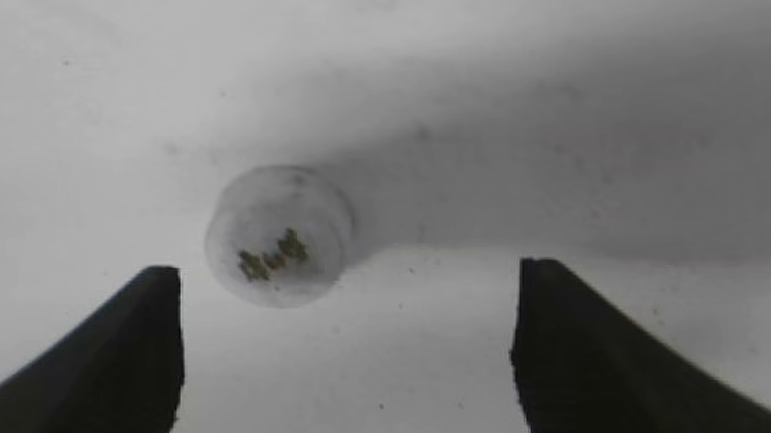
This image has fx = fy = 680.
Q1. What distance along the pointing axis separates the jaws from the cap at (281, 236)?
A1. 0.034 meters

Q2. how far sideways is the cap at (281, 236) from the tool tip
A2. left by 0.015 meters

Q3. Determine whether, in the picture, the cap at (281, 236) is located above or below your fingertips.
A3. above

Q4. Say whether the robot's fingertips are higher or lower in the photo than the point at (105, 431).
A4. higher

